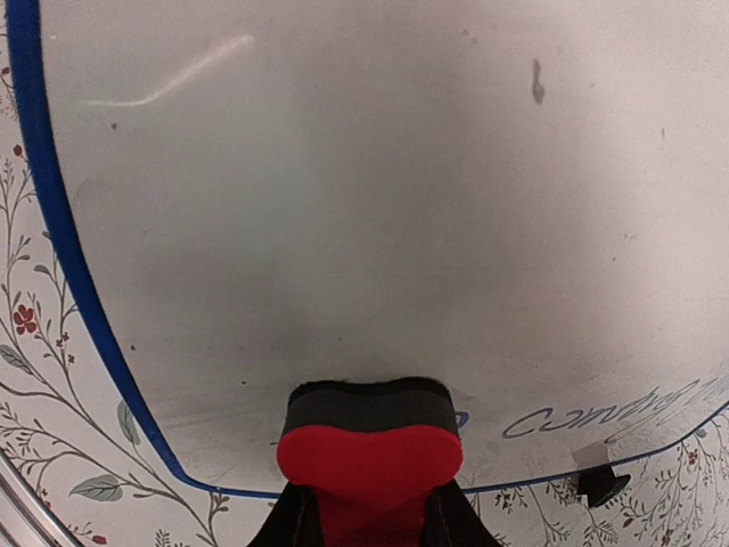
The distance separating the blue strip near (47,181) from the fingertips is 9.6 centimetres.
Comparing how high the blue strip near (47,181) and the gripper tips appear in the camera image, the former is higher.
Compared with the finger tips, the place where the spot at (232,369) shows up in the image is higher.
